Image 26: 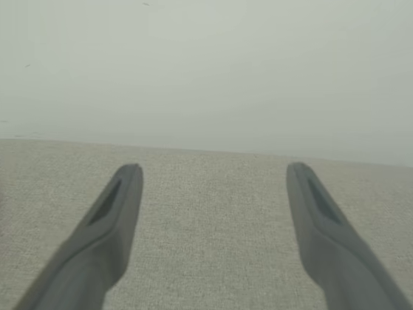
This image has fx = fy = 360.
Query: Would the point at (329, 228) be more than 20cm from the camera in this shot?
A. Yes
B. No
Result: B.
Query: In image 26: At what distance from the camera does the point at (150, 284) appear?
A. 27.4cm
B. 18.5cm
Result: A.
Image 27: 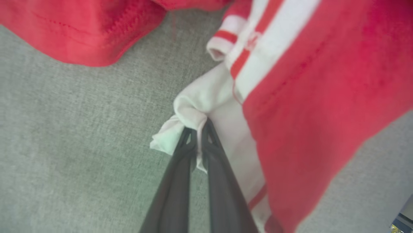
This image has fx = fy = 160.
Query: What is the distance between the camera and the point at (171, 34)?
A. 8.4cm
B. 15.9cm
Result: A.
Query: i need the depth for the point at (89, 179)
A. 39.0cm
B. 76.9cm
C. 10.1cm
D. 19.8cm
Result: C.
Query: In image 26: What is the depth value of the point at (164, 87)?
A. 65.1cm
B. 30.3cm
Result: A.
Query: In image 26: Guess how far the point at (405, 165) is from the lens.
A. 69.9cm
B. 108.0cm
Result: A.
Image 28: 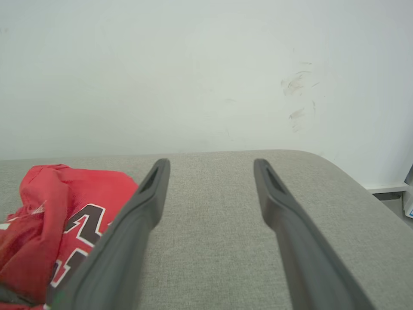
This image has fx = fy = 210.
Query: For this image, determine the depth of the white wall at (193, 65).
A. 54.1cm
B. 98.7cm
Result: A.
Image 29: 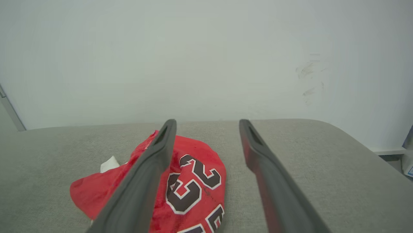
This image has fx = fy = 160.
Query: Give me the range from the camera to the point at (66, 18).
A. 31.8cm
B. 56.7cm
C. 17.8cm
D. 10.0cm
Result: B.
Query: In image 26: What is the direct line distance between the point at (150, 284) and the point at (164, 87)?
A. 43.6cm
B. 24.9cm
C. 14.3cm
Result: A.
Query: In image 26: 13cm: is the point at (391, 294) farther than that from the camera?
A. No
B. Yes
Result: A.
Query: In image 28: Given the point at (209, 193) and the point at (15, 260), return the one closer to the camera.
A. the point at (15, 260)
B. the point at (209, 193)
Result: A.
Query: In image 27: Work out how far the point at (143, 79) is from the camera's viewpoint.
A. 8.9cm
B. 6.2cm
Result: A.
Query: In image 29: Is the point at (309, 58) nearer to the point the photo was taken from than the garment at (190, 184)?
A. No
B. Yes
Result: A.
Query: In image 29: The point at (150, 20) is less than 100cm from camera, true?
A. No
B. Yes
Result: B.
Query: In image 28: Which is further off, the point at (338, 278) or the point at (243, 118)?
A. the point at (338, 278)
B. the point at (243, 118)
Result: B.
